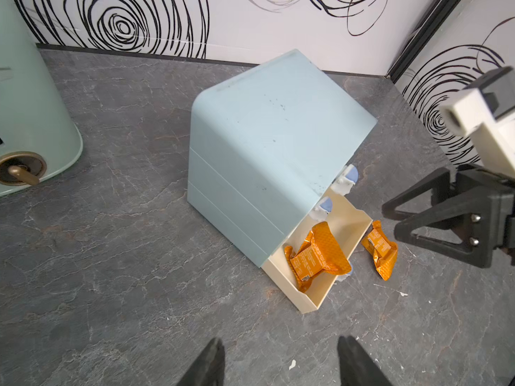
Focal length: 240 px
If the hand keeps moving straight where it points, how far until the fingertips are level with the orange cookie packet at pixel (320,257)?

About 7.3 in

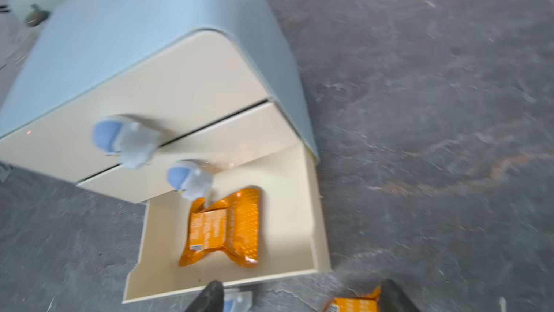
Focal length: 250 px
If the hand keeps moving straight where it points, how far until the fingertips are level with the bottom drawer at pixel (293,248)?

About 3.8 in

